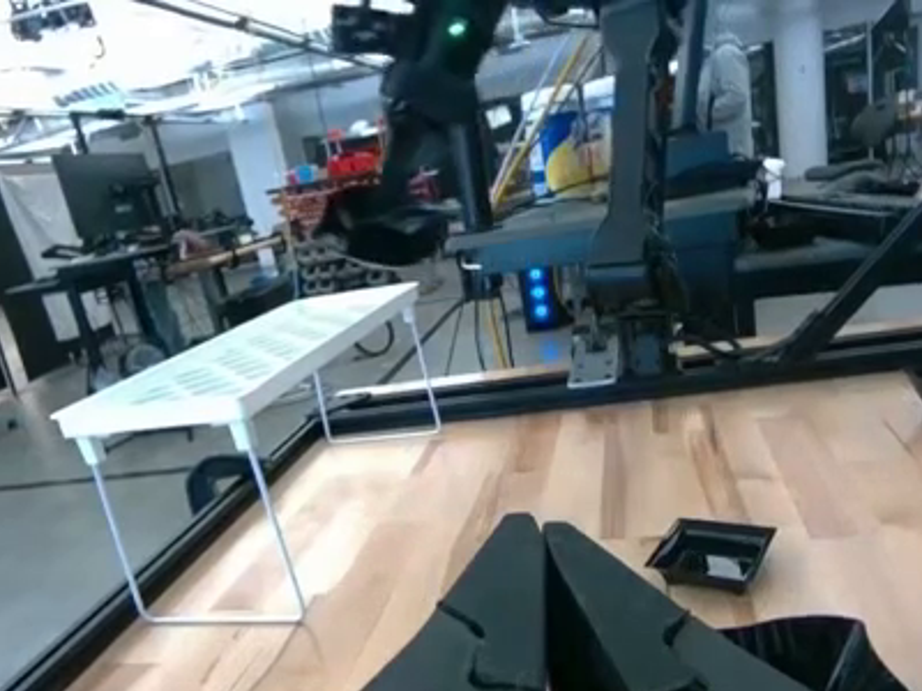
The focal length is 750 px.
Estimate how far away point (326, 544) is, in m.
0.55
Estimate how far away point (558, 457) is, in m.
0.59
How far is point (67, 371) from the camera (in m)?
4.83
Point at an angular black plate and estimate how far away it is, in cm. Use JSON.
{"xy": [713, 551], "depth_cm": 42.9}
